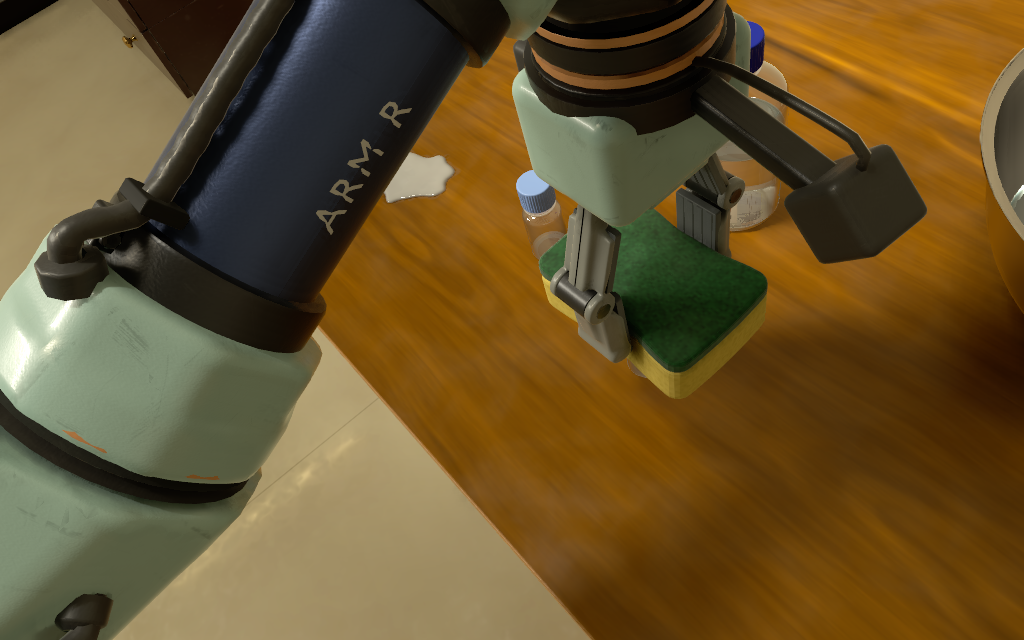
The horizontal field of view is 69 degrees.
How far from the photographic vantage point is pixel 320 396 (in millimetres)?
1428

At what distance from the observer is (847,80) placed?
587mm

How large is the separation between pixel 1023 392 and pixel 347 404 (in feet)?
3.785

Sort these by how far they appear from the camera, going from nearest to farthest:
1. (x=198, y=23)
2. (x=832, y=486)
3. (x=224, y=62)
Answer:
(x=224, y=62) < (x=832, y=486) < (x=198, y=23)

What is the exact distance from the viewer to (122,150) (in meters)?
2.021

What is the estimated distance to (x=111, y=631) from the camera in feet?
0.575

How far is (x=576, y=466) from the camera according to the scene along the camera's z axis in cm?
45.7

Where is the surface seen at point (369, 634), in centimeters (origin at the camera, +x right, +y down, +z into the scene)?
(-22.0, 48.5, 115.7)

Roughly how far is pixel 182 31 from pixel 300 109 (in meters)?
1.958

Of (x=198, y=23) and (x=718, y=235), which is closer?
(x=718, y=235)

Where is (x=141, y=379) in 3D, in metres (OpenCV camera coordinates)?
(-0.078, 0.012, 0.158)

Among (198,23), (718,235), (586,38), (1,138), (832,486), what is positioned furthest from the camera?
(1,138)

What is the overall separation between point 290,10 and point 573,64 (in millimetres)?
94

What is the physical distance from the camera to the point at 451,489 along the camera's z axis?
1263mm

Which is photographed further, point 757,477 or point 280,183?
point 757,477

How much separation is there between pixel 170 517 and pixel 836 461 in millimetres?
367

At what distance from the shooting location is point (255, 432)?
177 millimetres

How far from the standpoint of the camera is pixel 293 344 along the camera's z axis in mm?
182

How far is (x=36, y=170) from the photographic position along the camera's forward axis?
2.056 metres

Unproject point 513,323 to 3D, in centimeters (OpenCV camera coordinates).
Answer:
(0.1, 0.2, 52.6)

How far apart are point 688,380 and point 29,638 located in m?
0.255

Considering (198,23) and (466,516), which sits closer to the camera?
(466,516)

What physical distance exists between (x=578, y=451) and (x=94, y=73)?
2388 mm
